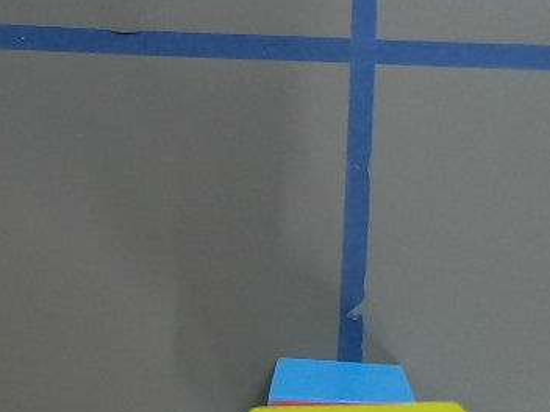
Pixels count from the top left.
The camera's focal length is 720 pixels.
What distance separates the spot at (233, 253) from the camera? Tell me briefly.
Close to 0.292 metres.

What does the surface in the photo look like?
It is a plain, flat grey surface.

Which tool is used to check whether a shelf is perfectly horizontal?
A spirit level is used to check that a shelf is horizontal.

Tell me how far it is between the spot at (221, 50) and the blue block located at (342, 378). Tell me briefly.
Estimated: 0.135 metres.

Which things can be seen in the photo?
There are crossing strips of blue tape, a light blue flat-faced object, a thin pinkish-red edge and a yellow edge in front of it.

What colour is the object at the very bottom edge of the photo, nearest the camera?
It is yellow.

